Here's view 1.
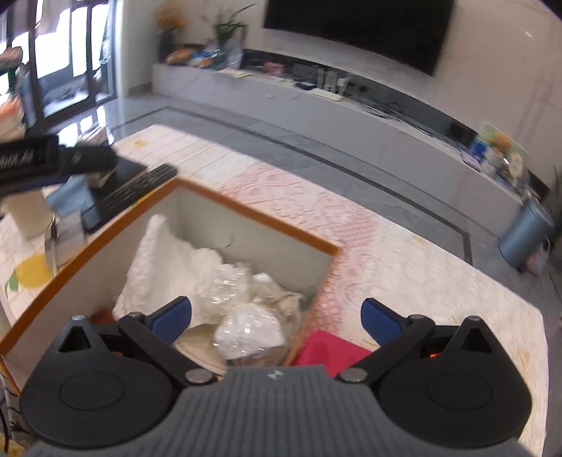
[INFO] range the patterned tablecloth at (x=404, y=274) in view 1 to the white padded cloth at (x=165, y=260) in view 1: 0.36 m
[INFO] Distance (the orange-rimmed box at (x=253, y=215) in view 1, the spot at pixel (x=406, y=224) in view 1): 1.13 m
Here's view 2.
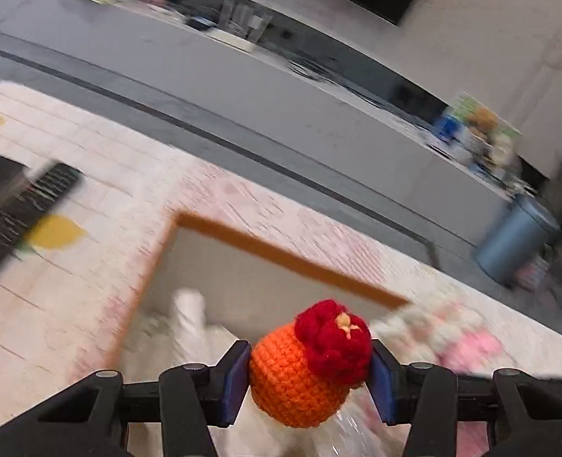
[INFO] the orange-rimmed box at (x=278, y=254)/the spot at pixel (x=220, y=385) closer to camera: the spot at pixel (x=220, y=385)
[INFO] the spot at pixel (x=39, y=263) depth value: 0.31 m
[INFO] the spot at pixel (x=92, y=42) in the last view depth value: 1.52 m
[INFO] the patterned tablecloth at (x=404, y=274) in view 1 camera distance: 0.40 m
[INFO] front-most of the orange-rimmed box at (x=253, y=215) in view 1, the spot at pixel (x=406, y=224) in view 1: the orange-rimmed box at (x=253, y=215) in view 1
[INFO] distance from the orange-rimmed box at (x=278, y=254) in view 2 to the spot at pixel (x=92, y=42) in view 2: 1.74 m
